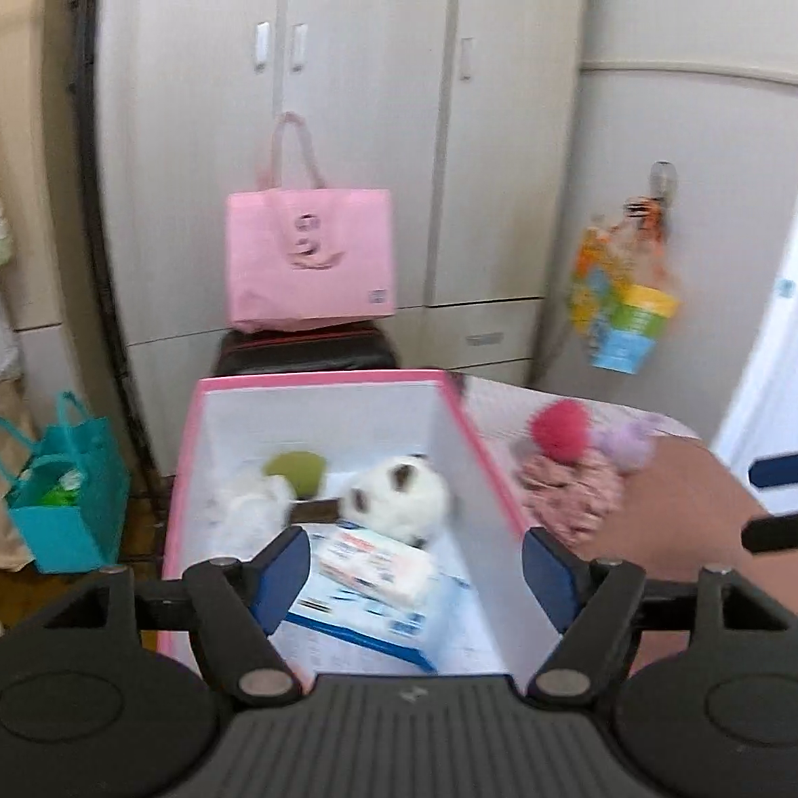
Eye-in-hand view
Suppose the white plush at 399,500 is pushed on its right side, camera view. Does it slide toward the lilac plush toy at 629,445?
no
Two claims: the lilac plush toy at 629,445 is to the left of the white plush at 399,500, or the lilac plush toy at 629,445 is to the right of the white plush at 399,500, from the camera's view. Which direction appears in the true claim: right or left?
right
